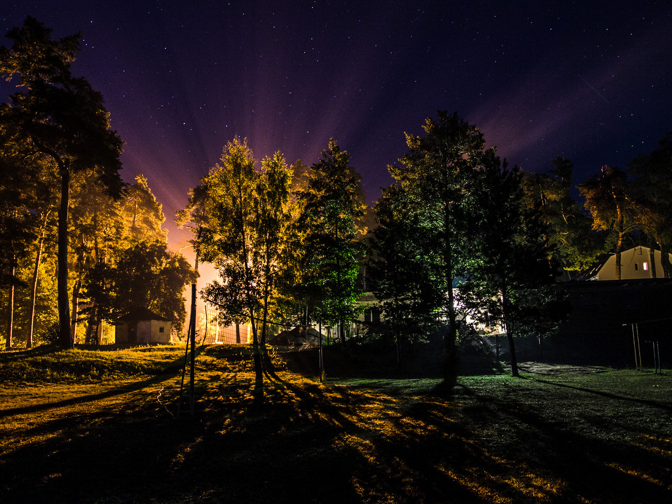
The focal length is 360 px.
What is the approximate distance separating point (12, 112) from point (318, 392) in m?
23.5

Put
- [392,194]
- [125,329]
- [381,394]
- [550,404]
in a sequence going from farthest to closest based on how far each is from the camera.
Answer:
[125,329], [392,194], [381,394], [550,404]

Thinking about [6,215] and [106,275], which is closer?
[6,215]

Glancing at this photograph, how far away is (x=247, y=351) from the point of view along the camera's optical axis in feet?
79.8

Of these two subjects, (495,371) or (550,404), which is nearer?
(550,404)

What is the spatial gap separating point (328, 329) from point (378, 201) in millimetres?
11334

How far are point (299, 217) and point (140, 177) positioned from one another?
1738 inches

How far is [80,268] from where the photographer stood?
124 ft

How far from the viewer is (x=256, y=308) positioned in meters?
16.2

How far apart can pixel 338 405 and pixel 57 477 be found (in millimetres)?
7113

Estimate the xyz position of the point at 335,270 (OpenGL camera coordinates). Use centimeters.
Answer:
(-4, -127, -2442)

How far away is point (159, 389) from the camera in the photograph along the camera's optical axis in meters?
14.2

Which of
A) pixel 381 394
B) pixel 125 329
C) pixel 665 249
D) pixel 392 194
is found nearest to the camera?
pixel 381 394

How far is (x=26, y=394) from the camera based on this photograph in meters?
13.1

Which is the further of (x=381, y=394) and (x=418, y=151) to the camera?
(x=418, y=151)

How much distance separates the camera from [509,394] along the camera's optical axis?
12.0 metres

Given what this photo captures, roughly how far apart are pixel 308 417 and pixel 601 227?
4574 cm

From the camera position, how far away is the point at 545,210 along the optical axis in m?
41.6

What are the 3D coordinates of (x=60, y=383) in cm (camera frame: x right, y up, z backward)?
(-1206, -575, -1570)

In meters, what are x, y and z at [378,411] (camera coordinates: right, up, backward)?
(1.16, -4.38, -9.84)

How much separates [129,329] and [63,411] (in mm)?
28401

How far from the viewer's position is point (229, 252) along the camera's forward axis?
53.8ft

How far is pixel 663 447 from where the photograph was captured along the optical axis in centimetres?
608
